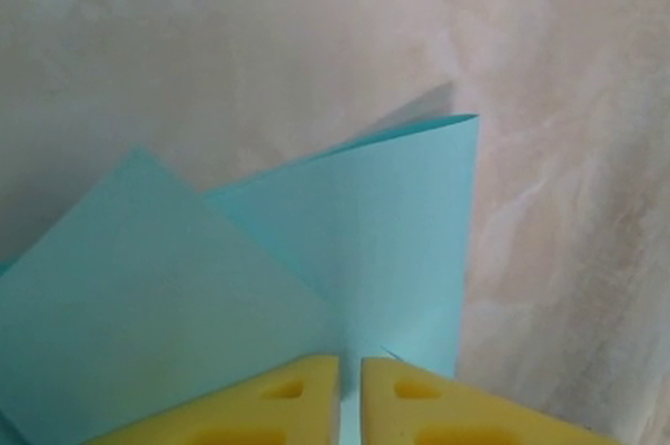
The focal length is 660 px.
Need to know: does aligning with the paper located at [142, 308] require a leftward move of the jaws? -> yes
